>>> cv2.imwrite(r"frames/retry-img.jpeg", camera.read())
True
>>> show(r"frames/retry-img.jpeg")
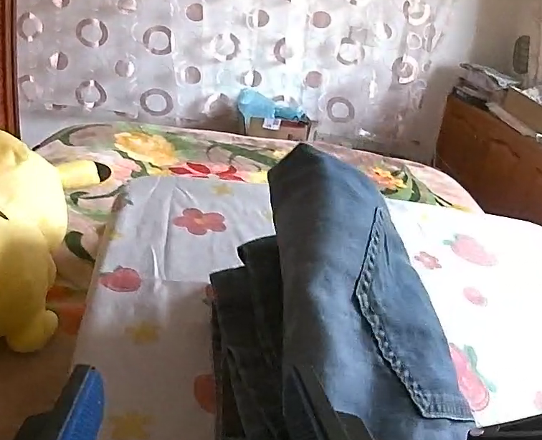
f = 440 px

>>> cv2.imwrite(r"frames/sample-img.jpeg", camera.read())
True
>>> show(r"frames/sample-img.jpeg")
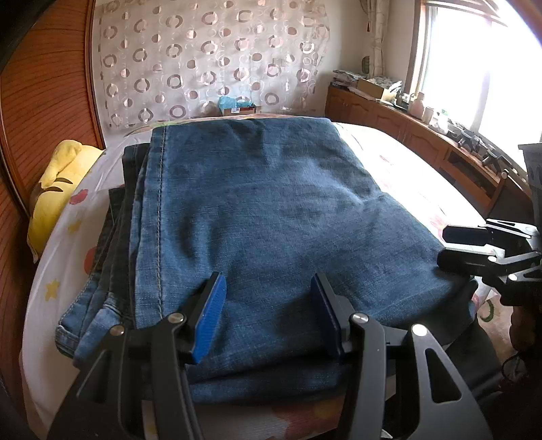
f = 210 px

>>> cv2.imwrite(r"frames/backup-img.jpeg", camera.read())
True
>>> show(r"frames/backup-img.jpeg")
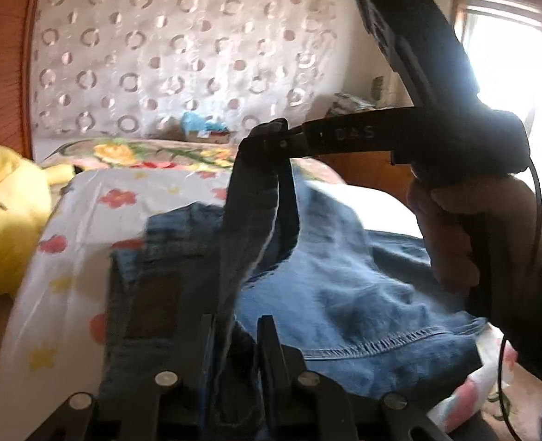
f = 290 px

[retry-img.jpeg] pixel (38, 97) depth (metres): 1.92
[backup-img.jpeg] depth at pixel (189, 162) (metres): 1.23
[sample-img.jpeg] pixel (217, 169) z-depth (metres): 0.17
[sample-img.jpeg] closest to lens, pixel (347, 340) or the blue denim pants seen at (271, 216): pixel (347, 340)
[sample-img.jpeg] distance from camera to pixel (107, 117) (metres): 1.36
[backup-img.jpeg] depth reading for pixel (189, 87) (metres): 1.84
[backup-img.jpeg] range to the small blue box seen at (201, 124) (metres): 1.92
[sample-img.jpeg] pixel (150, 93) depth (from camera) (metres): 1.41
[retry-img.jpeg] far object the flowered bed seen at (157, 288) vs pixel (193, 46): pixel (193, 46)
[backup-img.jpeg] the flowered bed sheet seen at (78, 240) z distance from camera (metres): 0.26
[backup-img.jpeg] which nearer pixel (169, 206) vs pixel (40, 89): pixel (169, 206)
